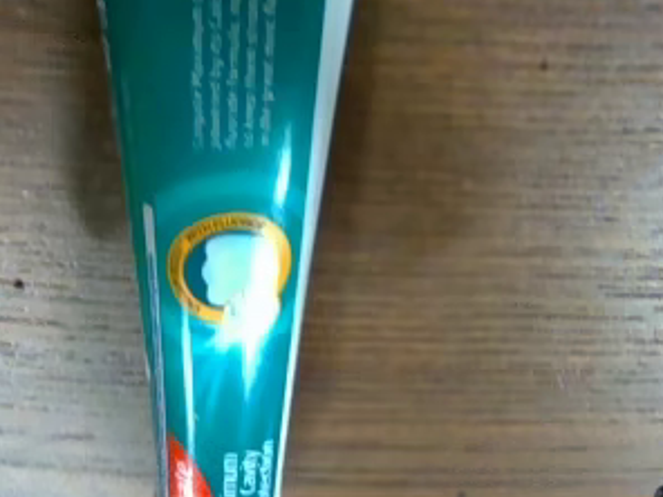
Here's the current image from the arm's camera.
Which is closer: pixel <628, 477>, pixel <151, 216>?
In this photo, of pixel <628, 477> and pixel <151, 216>, the one closer to the camera is pixel <151, 216>.
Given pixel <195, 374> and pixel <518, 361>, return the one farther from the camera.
Seen from the camera, of pixel <195, 374> and pixel <518, 361> the further one is pixel <518, 361>.
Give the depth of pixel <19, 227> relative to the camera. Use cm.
The distance from the camera to pixel <19, 227> is 10.4 centimetres.
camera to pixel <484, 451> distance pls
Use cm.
The distance between the camera and pixel <484, 451> comes out to 13.8 centimetres.
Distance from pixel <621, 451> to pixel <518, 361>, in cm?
Straight-line distance, pixel <518, 361> to pixel <621, 451>: 3.4 centimetres.
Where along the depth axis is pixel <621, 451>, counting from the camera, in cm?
As far as I can tell, pixel <621, 451> is 13.9 centimetres from the camera.
